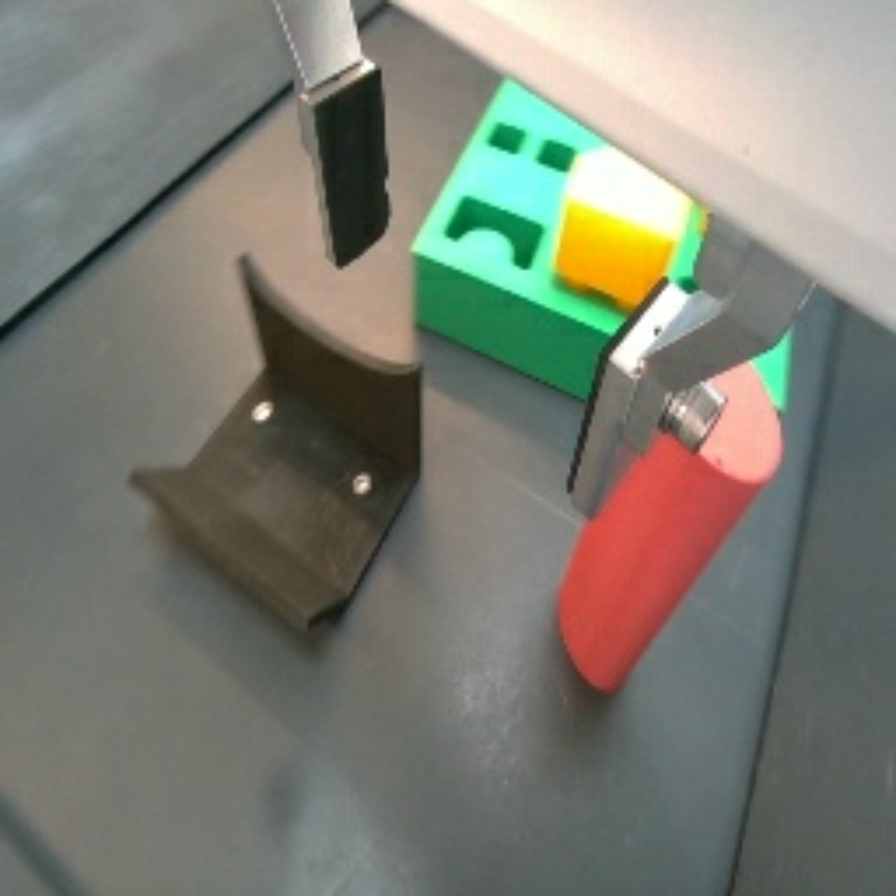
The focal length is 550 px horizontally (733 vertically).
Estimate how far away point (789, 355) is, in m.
0.388
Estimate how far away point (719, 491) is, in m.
0.165
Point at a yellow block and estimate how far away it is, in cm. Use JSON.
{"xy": [621, 232], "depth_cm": 29.6}
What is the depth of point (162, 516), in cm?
31.7
